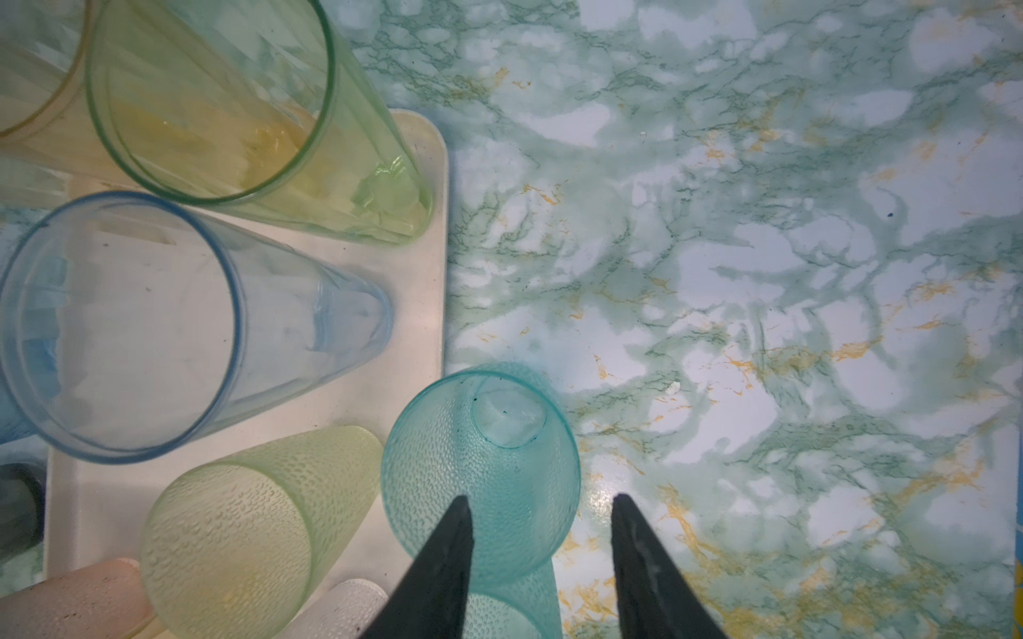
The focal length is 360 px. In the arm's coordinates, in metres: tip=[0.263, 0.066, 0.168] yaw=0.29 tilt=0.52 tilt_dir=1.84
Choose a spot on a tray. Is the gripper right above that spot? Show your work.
Tray: pixel (410, 276)
Going straight down, the gripper lands at: (530, 403)
Error right in the picture ≈ -0.087 m
Error up in the picture ≈ 0.084 m
Picture right, in the arm's axes = (cos(yaw), sin(yaw)) = (cos(0.29), sin(0.29)) = (0.958, 0.286)
Picture up, in the arm's axes = (-sin(yaw), cos(yaw)) = (-0.286, 0.958)
Move = error right · picture right + error up · picture up = -0.087 · (0.958, 0.286) + 0.084 · (-0.286, 0.958) = (-0.107, 0.056) m
New position = tip + move = (0.263, 0.066) + (-0.107, 0.056) = (0.156, 0.122) m
Length of the move = √((-0.107)² + 0.056²) = 0.121 m
Lined up (within 0.02 m)? 0.121 ≥ 0.02, so no
